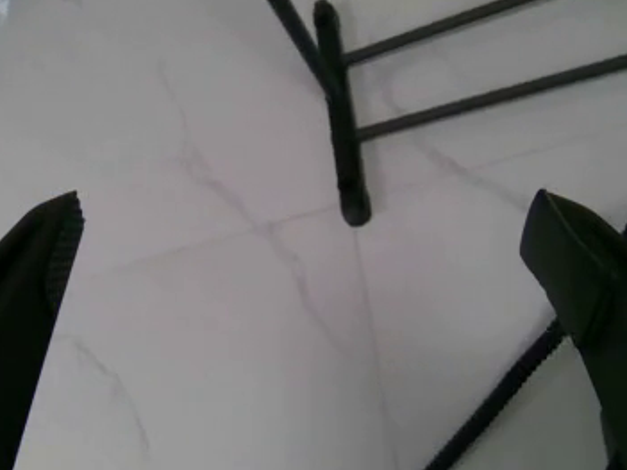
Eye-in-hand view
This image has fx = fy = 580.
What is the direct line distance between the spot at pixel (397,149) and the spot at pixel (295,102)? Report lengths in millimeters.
approx 203mm

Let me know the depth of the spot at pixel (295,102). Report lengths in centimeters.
That's 97cm.

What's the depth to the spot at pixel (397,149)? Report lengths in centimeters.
88cm or so.

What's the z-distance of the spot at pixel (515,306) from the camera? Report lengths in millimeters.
I'd say 755mm.

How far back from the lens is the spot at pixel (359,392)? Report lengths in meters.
Somewhere near 0.78m.

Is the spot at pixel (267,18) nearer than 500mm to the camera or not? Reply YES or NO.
NO

